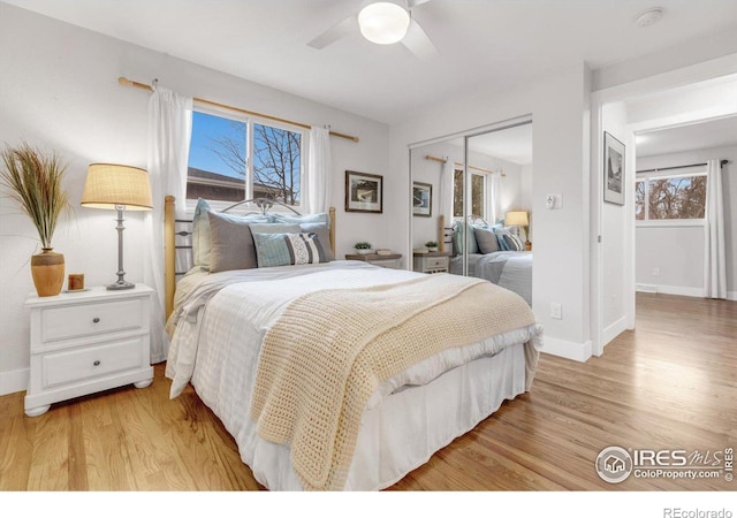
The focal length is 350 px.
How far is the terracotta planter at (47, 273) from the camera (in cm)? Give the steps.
Endpoints: (47, 248), (47, 297)
True span ~ 28.7 cm
Span in the image = 297 - 248 = 49 px
Depth = focal length * true span / span in the image = 350 * 28.7 / 49 = 205.0 cm
